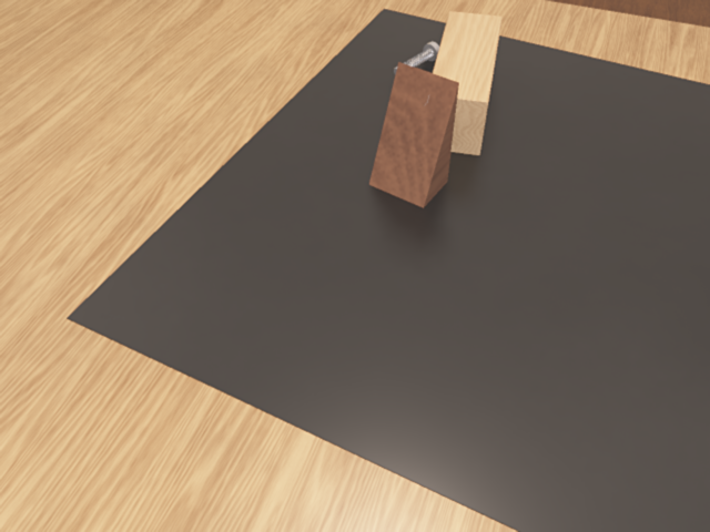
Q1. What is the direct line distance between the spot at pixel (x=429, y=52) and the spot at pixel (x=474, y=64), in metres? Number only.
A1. 0.093

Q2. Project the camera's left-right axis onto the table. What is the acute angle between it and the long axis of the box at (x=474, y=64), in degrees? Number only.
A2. 77

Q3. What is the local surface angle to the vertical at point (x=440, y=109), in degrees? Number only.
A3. 23

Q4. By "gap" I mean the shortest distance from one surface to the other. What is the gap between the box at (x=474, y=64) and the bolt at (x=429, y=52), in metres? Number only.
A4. 0.004

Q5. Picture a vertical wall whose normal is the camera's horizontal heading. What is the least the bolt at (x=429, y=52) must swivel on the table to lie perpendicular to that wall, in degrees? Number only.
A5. 44

